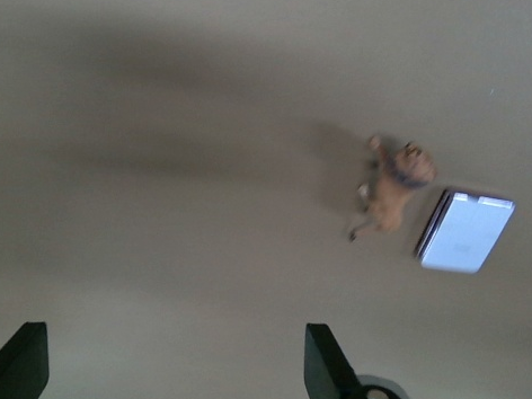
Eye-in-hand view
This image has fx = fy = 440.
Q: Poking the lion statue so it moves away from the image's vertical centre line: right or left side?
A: Left
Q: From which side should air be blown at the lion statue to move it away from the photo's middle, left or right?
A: Left
